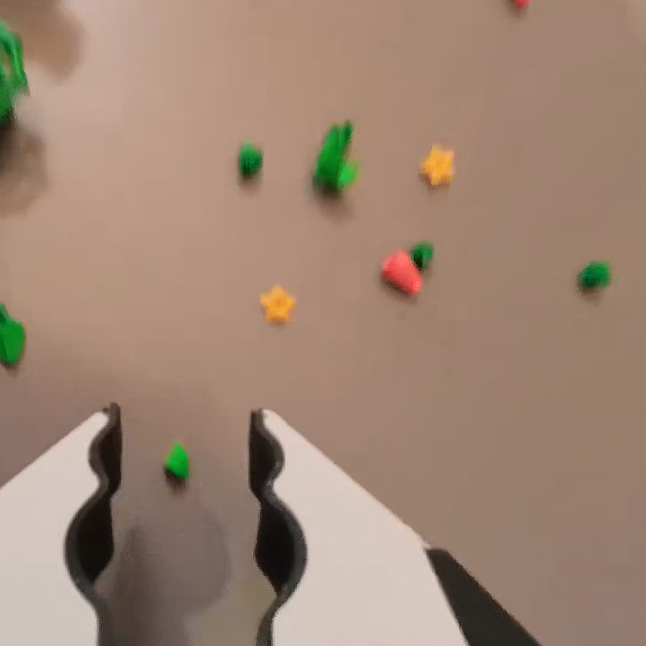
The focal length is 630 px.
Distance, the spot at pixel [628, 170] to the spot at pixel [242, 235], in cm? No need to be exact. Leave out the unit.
12

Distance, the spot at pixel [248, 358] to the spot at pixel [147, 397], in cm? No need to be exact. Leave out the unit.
3

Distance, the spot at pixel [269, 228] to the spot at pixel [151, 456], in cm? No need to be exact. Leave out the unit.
8

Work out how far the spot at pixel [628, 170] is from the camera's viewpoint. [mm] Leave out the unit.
239

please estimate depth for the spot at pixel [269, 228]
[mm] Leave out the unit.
200

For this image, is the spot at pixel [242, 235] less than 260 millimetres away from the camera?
yes

